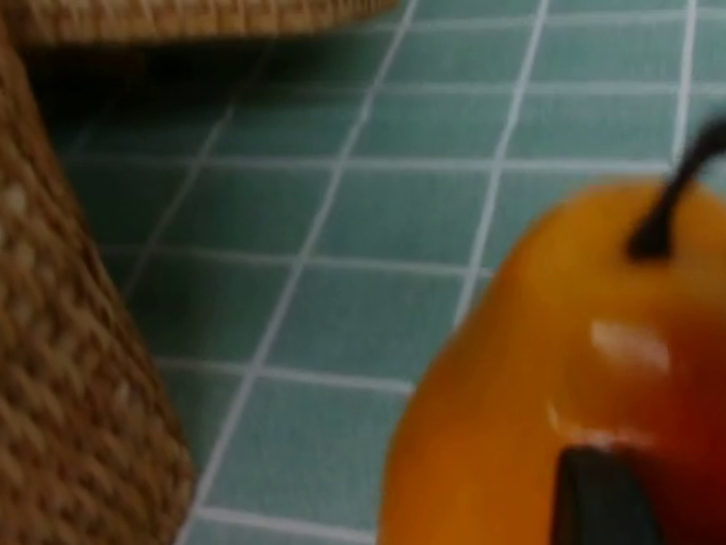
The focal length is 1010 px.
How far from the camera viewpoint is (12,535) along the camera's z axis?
168 millimetres

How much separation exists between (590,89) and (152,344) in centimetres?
15.8

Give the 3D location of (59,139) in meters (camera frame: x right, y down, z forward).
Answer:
(-0.106, -0.047, 0.352)

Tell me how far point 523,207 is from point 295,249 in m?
0.07

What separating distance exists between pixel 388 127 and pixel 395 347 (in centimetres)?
9.9

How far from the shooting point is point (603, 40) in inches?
13.43

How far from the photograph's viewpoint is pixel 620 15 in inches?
13.84

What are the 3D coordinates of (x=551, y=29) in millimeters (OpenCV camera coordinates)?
(66, -85, 353)

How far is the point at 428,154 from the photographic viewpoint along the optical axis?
308 millimetres

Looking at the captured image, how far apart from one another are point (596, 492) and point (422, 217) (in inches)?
7.40

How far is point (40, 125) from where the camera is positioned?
0.576 feet

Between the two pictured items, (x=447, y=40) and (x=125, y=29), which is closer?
(x=125, y=29)

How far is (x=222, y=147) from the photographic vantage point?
1.085 feet

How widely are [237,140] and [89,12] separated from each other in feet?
0.37

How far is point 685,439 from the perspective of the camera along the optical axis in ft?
0.40

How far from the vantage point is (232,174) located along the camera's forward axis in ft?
1.04

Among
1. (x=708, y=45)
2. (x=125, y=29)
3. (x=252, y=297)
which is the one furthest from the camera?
(x=708, y=45)

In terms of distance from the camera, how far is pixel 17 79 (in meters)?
0.17

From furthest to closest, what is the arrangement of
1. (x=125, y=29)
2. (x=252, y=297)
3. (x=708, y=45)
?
1. (x=708, y=45)
2. (x=252, y=297)
3. (x=125, y=29)

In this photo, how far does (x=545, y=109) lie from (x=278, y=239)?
9.5cm

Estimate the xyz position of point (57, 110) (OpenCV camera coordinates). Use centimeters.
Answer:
(-11.2, -5.9, 36.8)

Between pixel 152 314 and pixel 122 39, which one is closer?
pixel 122 39
